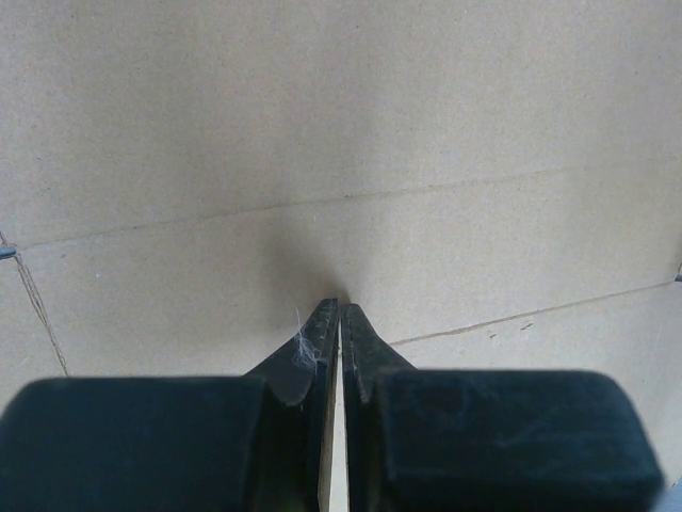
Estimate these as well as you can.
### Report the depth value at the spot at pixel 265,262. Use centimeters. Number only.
13.5

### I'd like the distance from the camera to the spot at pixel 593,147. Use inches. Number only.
5.9

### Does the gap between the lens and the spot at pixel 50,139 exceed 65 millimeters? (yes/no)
yes

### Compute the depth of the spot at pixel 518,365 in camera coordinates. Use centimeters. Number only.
18.6

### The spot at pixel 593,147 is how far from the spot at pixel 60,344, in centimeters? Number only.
19.3

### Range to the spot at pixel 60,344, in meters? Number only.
0.130

